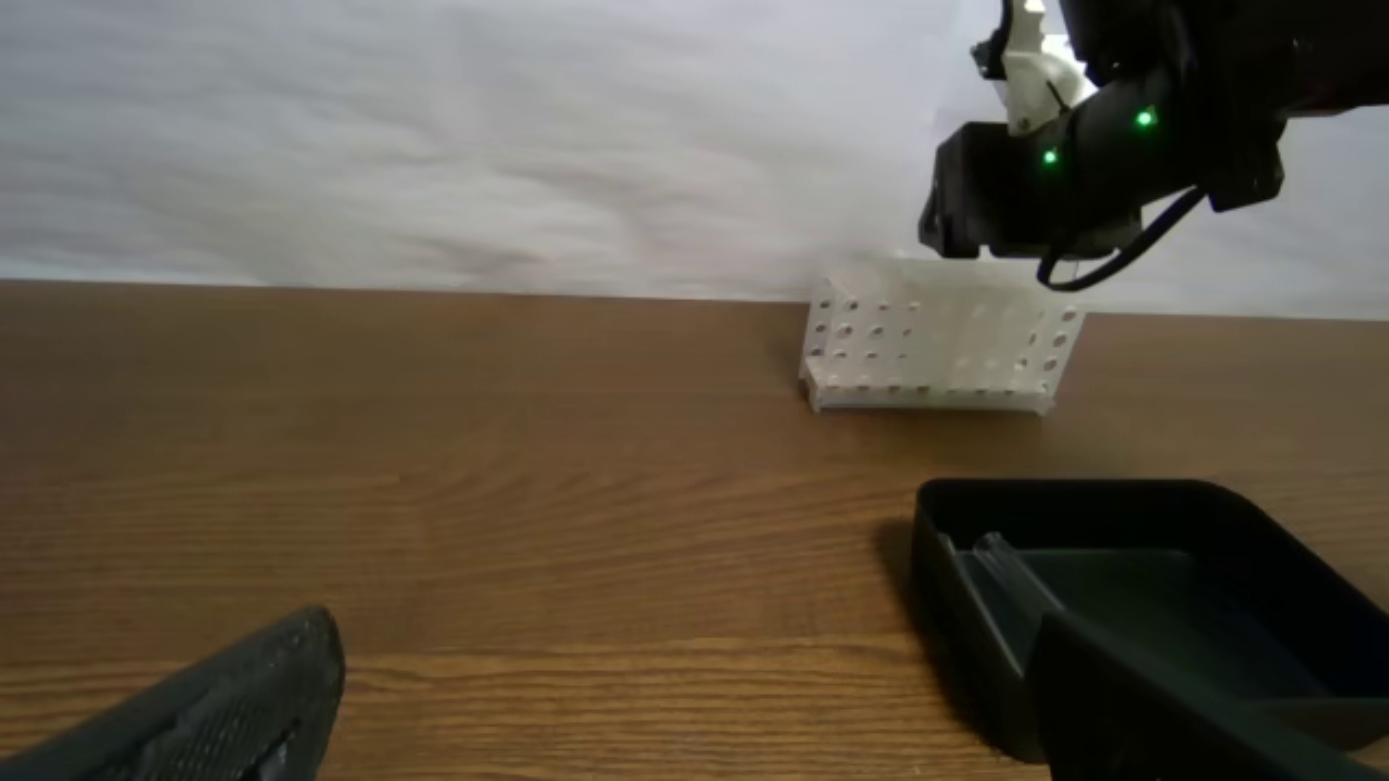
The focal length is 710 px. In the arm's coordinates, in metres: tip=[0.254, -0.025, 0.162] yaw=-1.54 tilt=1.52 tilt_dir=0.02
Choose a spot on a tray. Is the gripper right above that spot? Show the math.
Tray: pixel (1129, 586)
Spot straight below the gripper: below the picture
Gap right in the picture ≈ 0.240 m
Gap up in the picture ≈ 0.205 m
Picture right, in the arm's axes = (cos(yaw), sin(yaw)) = (cos(-1.54), sin(-1.54)) = (0.031, -1.000)
Picture up, in the arm's axes = (-sin(yaw), cos(yaw)) = (1.000, 0.031)
Move = gap right × picture right + gap up × picture up = 0.240 × (0.031, -1.000) + 0.205 × (1.000, 0.031) = (0.212, -0.234) m
Target = tip + move = (0.254, -0.025) + (0.212, -0.234) = (0.466, -0.259) m
Distance to move = √(0.212² + (-0.234)²) = 0.316 m
Lined up (within 0.02 m)? 0.316 ≥ 0.02, so no
